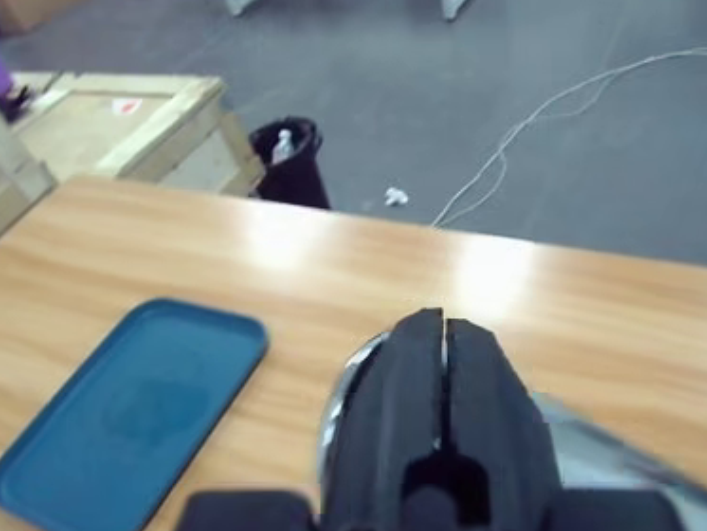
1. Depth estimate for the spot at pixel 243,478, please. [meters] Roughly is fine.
0.4
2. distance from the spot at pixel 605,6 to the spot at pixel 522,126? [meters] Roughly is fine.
0.9
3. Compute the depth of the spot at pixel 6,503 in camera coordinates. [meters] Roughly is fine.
0.5
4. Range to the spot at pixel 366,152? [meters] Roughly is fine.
2.2
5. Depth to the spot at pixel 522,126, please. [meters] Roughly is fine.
2.0
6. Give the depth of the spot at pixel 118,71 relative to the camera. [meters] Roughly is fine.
3.3
